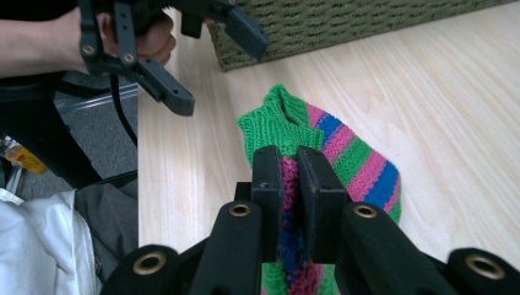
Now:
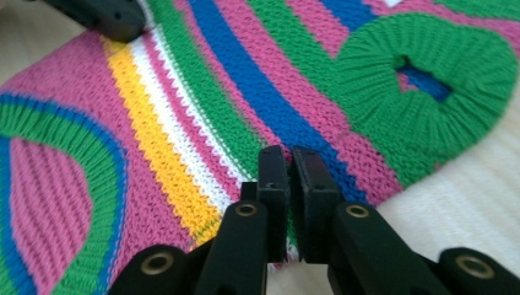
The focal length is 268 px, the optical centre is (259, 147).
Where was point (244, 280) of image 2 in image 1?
on the gripper
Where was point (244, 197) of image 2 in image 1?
on the gripper
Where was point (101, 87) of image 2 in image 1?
hidden
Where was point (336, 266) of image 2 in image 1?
on the gripper
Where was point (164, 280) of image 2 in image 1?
on the gripper
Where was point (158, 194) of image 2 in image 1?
out of view
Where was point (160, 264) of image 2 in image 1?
on the gripper
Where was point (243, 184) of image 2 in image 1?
on the gripper
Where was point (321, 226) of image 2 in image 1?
on the gripper
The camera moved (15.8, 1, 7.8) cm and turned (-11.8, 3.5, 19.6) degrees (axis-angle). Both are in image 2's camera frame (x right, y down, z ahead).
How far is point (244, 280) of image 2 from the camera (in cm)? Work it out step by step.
Match in image 1: it moves with the camera, so can't triangulate
Depth ≈ 4.7 cm
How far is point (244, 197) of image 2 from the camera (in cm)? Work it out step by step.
Match in image 1: it moves with the camera, so can't triangulate
Depth ≈ 8.0 cm
